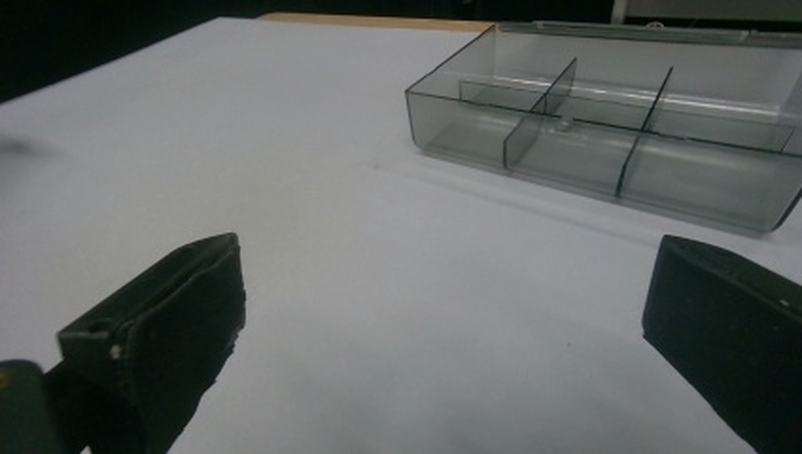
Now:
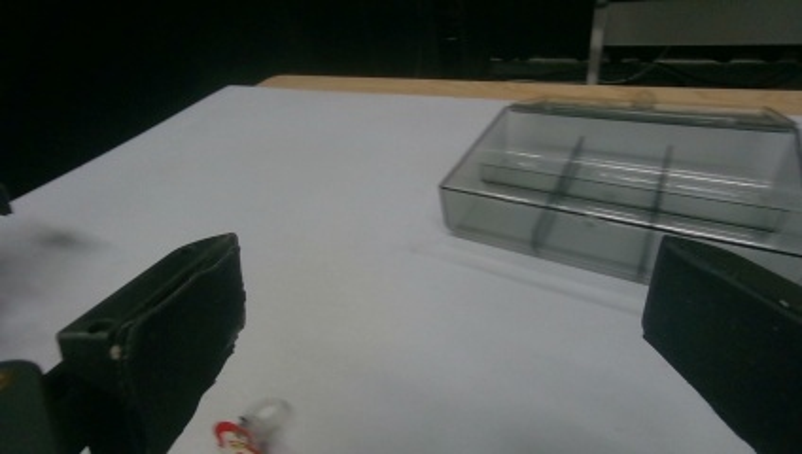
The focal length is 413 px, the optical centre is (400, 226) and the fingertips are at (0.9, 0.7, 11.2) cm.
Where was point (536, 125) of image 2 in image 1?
[525, 44]
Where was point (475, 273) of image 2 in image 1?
[440, 191]
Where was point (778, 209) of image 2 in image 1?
[787, 126]
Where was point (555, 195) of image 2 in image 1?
[537, 115]
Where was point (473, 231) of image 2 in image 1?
[444, 150]
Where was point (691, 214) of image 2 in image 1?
[684, 135]
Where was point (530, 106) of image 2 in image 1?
[521, 24]
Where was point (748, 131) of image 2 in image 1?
[764, 49]
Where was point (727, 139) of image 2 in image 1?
[739, 58]
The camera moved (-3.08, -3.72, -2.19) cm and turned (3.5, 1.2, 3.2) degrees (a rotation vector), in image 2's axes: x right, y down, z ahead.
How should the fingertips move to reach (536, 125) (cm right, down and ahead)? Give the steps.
Match in image 1: (525, 44)
Lens distortion: small
Without the rotation = (525, 44) rotated by (-3.5, -1.2, -3.2) degrees = (503, 68)
Parallax in y = 68 − 125 = -57 px
Pixels from centre = 68 − 226 = -158 px
Depth = (focal length × move down − pixels from centre × move ahead) / parallax = (413 × (-3.72) − (-158) × (-2.19)) / (-57) = (-1536.36 − 346.02) / (-57) = -1882.38 / (-57) = 33.0 cm
Right of the camera = (x − centre x) × depth / focal length = (536 − 400) × 33.0 / 413 = 10.9 cm
Down from the camera = (y − centre y) × depth / focal length = (125 − 226) × 33.0 / 413 = -8.1 cm
From the fingertips = (right, down, depth) − fingertips = (10.9, -8.1, 33.0) − (0.9, 0.7, 11.2) = (10.0, -8.8, 21.8) cm
Between the fingers? no
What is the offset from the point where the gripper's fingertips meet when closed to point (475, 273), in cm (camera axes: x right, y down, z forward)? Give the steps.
Match in image 1: (440, 191)
Lens distortion: small
Without the rotation = (440, 191) rotated by (-3.5, -1.2, -3.2) degrees = (430, 214)
Parallax in y = 214 − 273 = -59 px
Pixels from centre = 214 − 226 = -12 px
Depth = (focal length × move down − pixels from centre × move ahead) / parallax = (413 × (-3.72) − (-12) × (-2.19)) / (-59) = (-1536.36 − 26.28) / (-59) = -1562.64 / (-59) = 26.5 cm
Right of the camera = (x − centre x) × depth / focal length = (475 − 400) × 26.5 / 413 = 4.8 cm
Down from the camera = (y − centre y) × depth / focal length = (273 − 226) × 26.5 / 413 = 3.0 cm
From the fingertips = (right, down, depth) − fingertips = (4.8, 3.0, 26.5) − (0.9, 0.7, 11.2) = (3.9, 2.3, 15.3) cm
Between the fingers? no
